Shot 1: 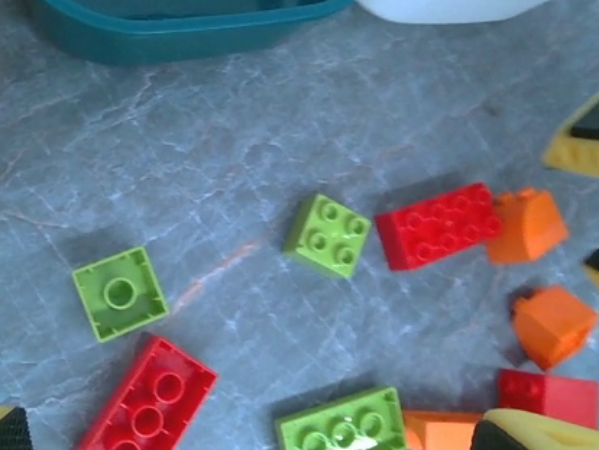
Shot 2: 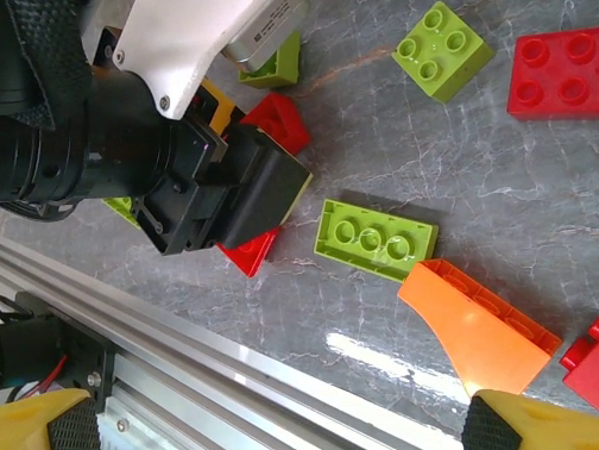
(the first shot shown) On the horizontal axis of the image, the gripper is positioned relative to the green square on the right.
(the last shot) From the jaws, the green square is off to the right as seen in the photo.
